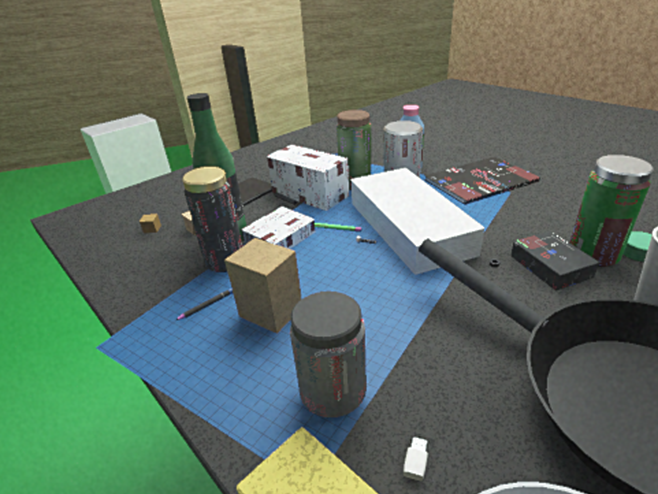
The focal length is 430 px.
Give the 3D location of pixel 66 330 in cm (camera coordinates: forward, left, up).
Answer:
(188.3, 113.7, -36.2)

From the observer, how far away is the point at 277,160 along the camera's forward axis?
2.627 feet

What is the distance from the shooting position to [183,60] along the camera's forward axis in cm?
213.0

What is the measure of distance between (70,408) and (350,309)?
157.1 cm

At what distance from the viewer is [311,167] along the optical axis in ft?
2.476

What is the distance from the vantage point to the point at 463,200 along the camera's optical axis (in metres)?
0.770

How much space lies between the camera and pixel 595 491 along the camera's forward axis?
0.347m

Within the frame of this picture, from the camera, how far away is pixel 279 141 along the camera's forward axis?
1102mm

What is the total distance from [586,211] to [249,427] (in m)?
0.508

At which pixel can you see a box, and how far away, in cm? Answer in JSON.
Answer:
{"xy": [281, 229], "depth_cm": 68.6}

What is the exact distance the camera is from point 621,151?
92.1 cm

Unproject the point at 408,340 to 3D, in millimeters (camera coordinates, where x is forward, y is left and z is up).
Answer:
(504, -95, -111)

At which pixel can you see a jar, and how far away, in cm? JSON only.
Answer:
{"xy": [354, 143], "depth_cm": 78.1}

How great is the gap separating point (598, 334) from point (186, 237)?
2.033ft

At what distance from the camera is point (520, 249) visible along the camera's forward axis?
603mm
